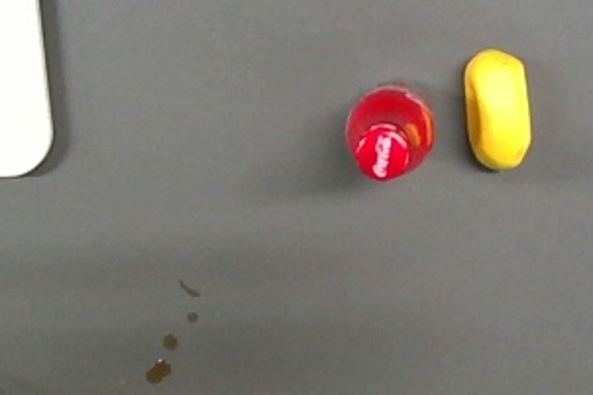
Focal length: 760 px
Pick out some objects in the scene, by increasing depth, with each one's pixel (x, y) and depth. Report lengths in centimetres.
- red bottle: [389, 130]; 37.6 cm
- yellow sponge: [497, 109]; 50.7 cm

